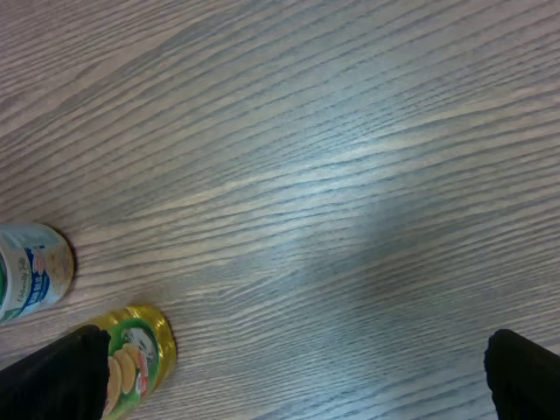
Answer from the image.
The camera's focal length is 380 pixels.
The bottle at <4, 263> lies roughly 0.23 m from the fingertips.
